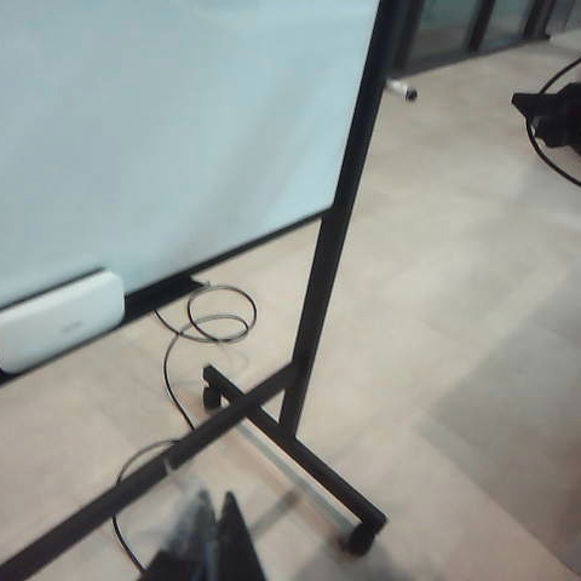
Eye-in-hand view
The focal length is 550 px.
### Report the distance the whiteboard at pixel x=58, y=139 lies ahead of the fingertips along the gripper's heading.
39.1cm.

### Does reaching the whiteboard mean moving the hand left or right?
Left.

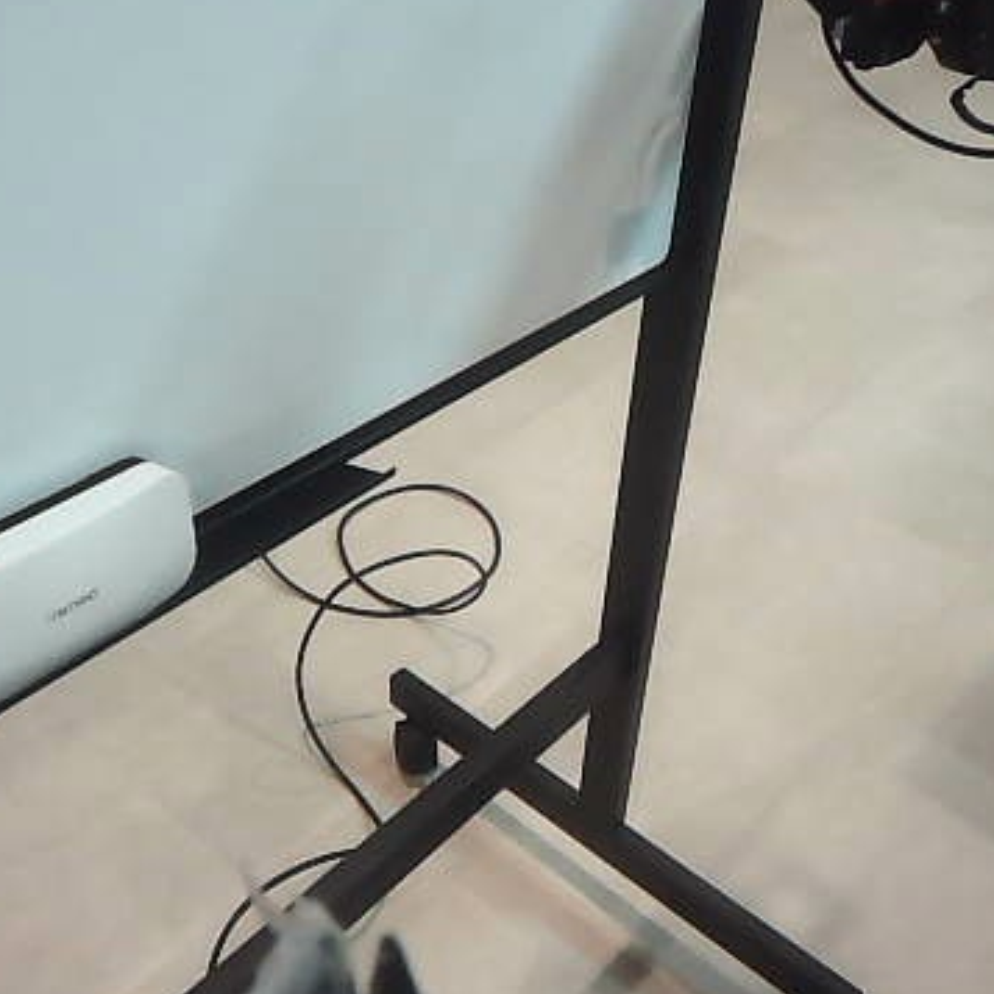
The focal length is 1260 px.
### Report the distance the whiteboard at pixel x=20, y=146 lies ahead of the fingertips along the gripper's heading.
36.1cm.

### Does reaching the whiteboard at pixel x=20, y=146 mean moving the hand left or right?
Left.

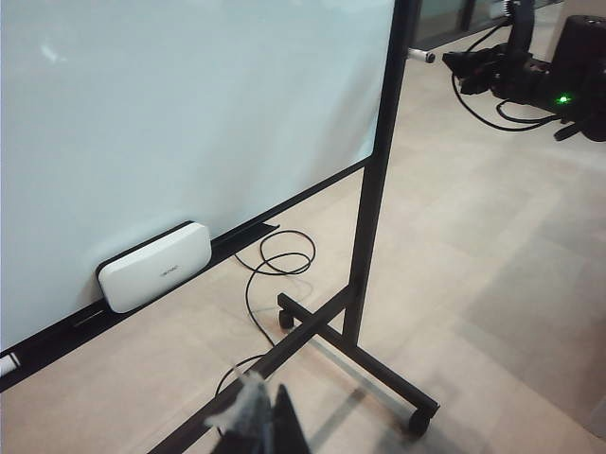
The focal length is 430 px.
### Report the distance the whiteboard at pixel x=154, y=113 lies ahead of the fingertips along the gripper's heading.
36.2cm.

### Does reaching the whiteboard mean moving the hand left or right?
Left.

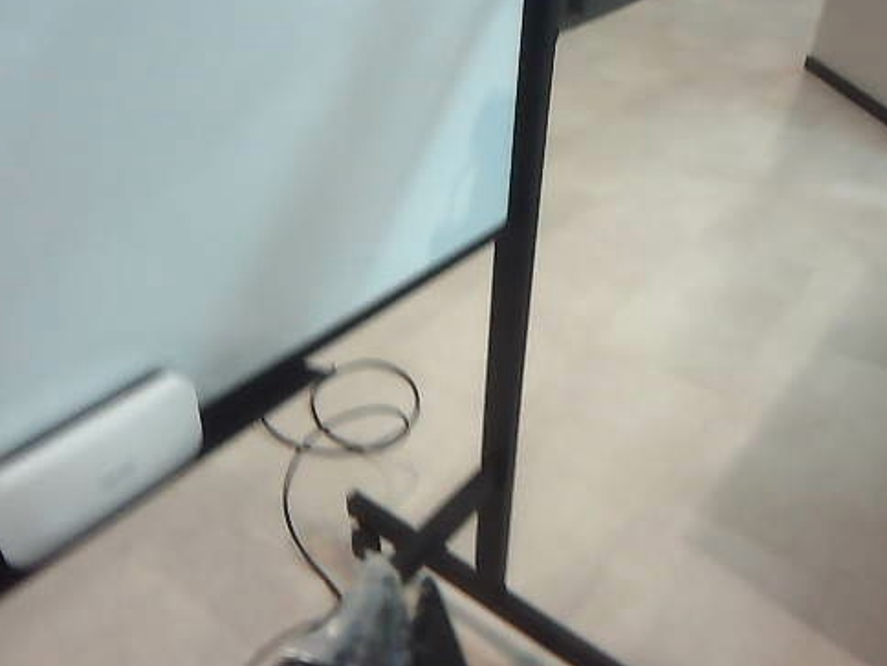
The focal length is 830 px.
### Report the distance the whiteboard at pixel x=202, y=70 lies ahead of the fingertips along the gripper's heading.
41.4cm.

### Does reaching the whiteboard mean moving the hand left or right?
Left.

